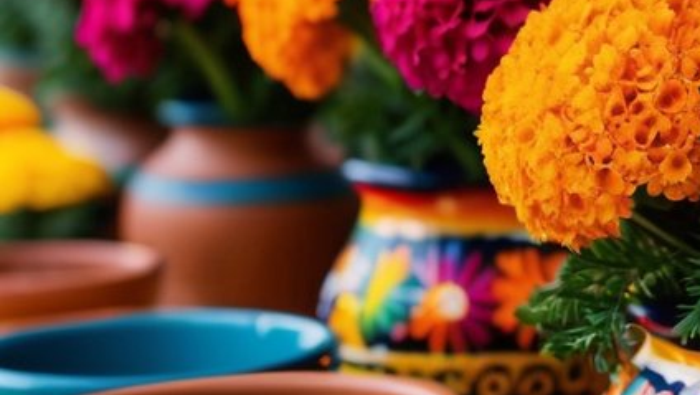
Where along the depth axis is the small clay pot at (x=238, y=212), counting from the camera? 1192 millimeters
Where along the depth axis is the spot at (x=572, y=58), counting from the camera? 807 millimeters
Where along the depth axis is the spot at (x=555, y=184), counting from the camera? 799 millimeters
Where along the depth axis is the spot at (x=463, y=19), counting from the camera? 914 millimeters
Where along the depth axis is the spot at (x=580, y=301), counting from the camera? 859 millimeters
